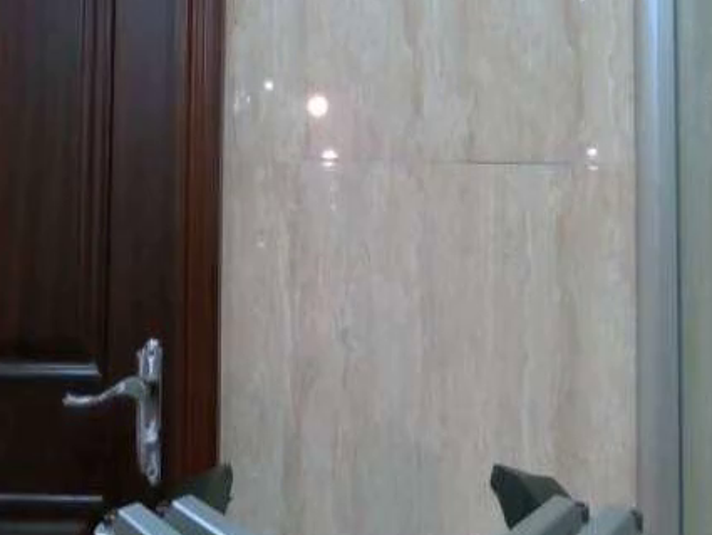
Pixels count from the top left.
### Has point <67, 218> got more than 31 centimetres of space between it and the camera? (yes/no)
Yes.

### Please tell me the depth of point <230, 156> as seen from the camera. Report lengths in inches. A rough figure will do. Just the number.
26

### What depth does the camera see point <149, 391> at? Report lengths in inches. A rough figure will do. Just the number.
29

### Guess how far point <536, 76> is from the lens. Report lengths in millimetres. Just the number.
683

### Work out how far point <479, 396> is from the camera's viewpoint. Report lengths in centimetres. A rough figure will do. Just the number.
65

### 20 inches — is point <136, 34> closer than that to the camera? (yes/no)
No.

